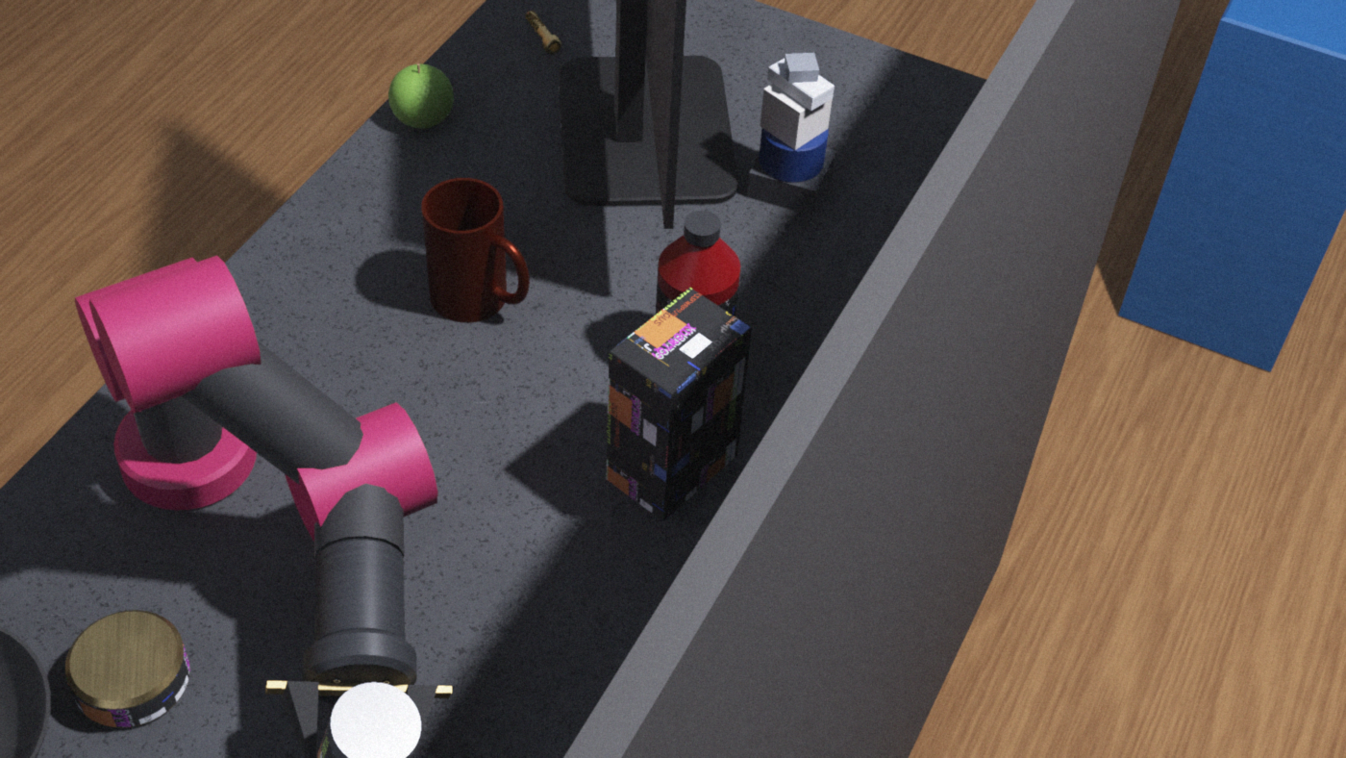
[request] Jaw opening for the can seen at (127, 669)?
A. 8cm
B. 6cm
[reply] A. 8cm
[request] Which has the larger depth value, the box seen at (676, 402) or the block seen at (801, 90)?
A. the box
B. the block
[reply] B. the block
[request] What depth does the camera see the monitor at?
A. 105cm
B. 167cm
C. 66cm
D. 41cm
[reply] B. 167cm
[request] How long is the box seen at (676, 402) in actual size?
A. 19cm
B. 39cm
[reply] A. 19cm
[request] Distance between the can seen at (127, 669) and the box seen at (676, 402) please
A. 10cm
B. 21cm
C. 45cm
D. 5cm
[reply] C. 45cm
